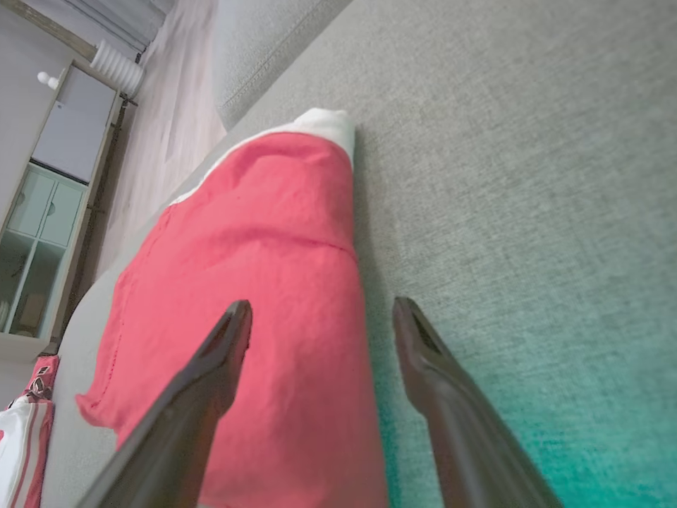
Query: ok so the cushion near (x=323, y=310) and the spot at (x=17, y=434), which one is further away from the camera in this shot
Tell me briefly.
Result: The spot at (x=17, y=434) is deeper.
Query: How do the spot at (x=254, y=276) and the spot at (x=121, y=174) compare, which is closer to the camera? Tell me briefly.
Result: The closer one is the spot at (x=254, y=276).
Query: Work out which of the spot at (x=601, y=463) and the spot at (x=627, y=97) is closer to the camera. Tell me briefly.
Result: The spot at (x=601, y=463) is the nearer one.
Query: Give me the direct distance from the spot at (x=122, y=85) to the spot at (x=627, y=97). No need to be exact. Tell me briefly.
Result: Best guess: 134 in.
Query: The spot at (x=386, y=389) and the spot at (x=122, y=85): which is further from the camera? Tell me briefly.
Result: The spot at (x=122, y=85) lies farther out.
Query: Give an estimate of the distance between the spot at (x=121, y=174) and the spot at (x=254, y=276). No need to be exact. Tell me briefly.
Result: About 104 in apart.
